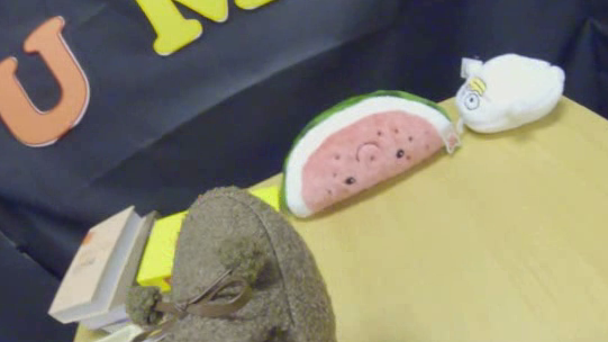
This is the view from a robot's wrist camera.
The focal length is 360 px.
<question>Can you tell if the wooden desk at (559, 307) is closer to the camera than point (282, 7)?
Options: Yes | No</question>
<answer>Yes</answer>
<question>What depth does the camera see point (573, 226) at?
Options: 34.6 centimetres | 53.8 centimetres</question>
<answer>34.6 centimetres</answer>
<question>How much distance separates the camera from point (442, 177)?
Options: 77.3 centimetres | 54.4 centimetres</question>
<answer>54.4 centimetres</answer>
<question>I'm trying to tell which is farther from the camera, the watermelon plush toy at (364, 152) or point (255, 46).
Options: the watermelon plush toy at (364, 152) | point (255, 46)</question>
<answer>point (255, 46)</answer>
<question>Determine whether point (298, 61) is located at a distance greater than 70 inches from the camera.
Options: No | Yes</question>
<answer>No</answer>
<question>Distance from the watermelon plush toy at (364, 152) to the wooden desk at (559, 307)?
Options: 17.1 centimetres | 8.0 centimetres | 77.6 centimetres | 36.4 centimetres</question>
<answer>36.4 centimetres</answer>
